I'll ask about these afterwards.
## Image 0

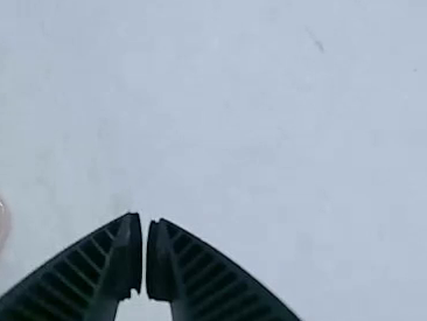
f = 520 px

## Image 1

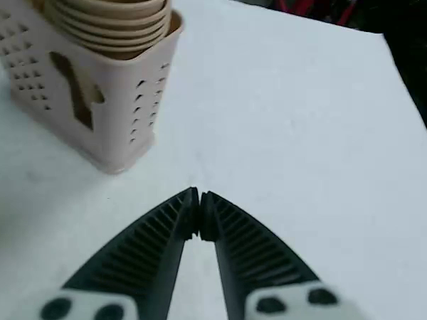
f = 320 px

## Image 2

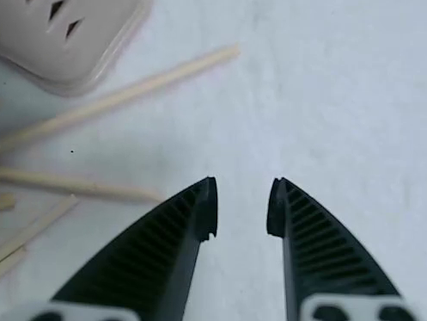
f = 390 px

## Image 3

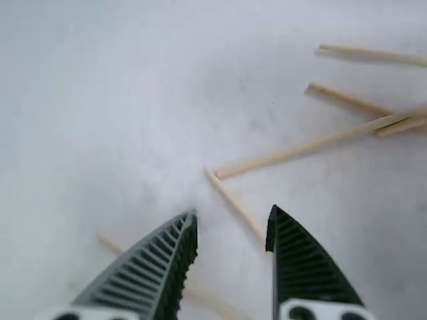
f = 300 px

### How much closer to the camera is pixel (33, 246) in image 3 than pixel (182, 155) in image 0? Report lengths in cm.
6.4

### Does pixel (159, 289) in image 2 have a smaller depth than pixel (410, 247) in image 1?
yes

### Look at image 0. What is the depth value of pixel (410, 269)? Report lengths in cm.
26.4

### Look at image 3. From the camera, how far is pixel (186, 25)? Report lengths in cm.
25.1

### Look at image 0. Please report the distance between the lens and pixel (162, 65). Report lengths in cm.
29.3

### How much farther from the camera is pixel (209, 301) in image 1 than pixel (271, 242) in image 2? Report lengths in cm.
10.2

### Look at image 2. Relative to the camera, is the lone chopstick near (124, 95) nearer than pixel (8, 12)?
no

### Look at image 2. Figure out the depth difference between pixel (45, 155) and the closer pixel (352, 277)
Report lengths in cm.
9.6

